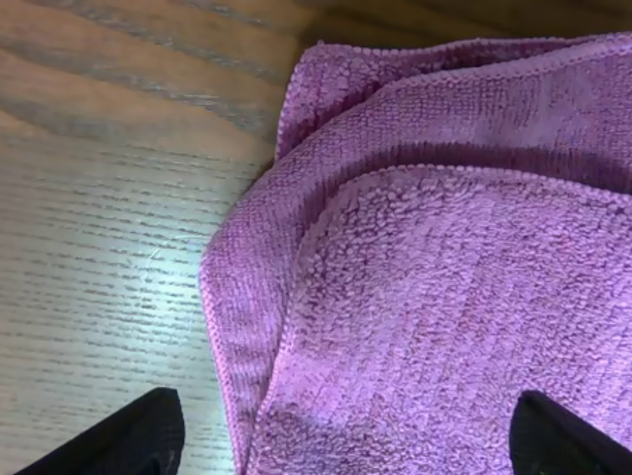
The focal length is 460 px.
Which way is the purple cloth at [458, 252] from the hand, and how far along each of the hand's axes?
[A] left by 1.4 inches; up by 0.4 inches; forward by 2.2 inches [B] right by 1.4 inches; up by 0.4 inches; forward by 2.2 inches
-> [B] right by 1.4 inches; up by 0.4 inches; forward by 2.2 inches
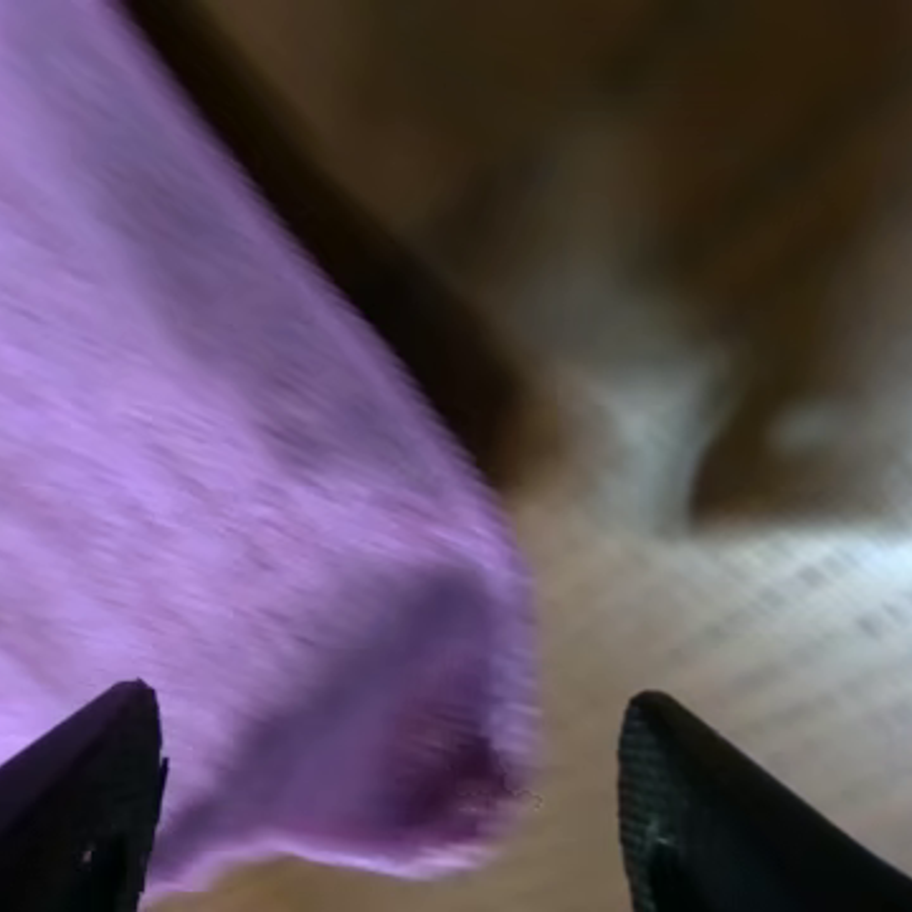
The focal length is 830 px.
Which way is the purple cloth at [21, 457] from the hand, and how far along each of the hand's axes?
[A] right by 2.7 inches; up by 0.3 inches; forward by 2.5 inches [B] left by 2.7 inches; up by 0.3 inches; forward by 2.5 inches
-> [B] left by 2.7 inches; up by 0.3 inches; forward by 2.5 inches
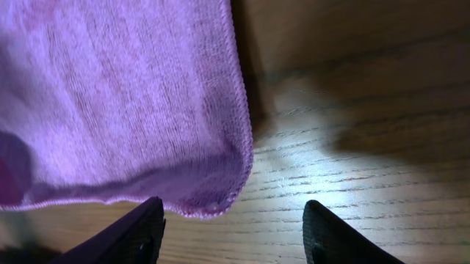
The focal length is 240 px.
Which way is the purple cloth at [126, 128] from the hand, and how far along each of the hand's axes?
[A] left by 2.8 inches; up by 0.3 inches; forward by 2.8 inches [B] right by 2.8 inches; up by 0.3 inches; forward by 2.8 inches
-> [A] left by 2.8 inches; up by 0.3 inches; forward by 2.8 inches
